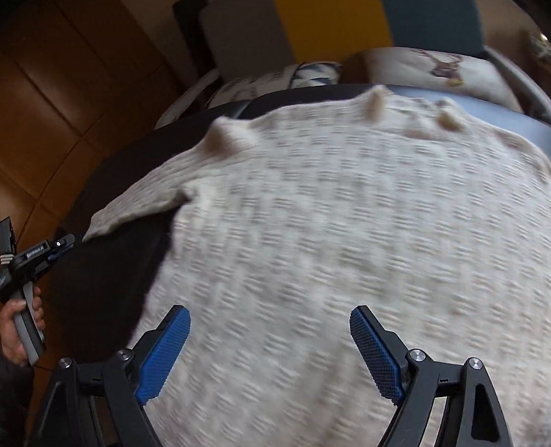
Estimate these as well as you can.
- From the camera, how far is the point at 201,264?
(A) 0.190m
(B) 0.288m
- (A) 0.190m
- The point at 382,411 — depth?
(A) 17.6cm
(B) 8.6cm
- (B) 8.6cm
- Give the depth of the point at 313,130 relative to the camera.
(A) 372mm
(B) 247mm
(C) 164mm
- (B) 247mm
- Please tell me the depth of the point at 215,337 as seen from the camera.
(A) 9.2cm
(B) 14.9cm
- (B) 14.9cm
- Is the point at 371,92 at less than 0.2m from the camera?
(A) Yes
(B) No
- (B) No
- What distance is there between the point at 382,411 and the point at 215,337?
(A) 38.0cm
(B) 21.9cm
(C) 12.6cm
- (C) 12.6cm
